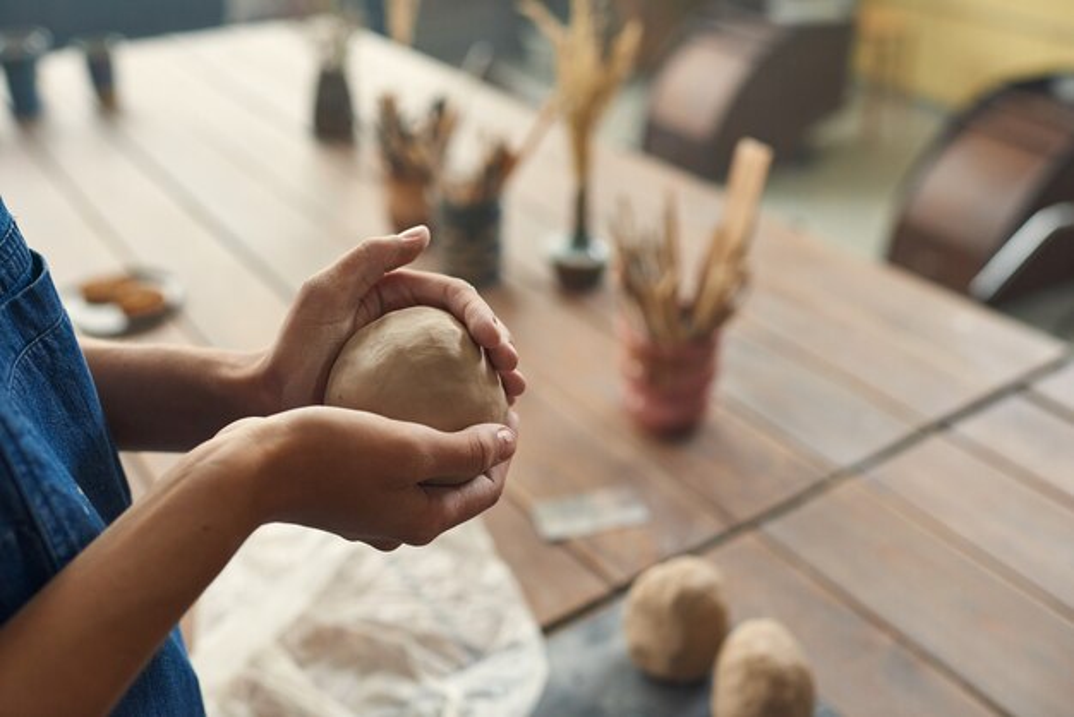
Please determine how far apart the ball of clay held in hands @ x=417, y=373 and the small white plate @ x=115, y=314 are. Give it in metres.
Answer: 0.66
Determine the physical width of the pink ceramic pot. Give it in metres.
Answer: 0.10
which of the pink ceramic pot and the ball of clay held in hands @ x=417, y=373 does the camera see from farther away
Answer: pink ceramic pot
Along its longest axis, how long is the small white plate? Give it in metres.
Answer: 0.12
